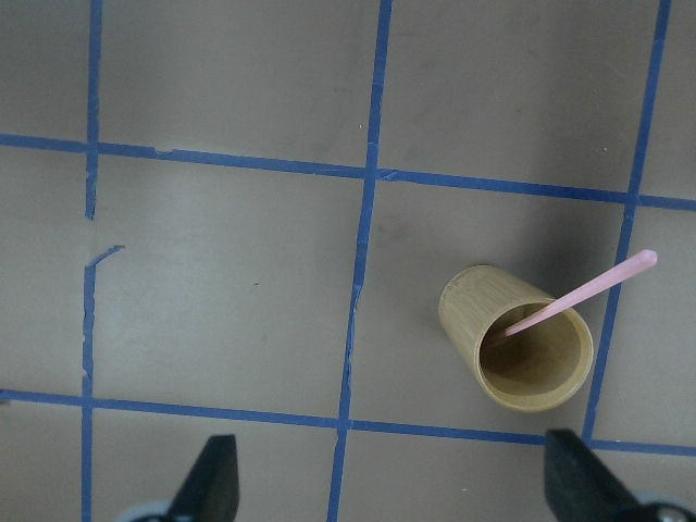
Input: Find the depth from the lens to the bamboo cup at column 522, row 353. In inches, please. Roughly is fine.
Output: 17 in
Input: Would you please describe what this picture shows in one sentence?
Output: A tan cup lies on its side with a pink stick poking out of it, on a grey surface marked with a grid of blue tape, with dark gripper fingers at the bottom edge.
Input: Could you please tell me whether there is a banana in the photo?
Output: No, there isn't.
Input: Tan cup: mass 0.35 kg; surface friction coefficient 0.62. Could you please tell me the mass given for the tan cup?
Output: The tan cup's mass is given as 0.35 kg.
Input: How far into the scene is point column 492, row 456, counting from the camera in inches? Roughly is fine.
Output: 20 in
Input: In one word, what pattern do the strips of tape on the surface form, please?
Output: Grid
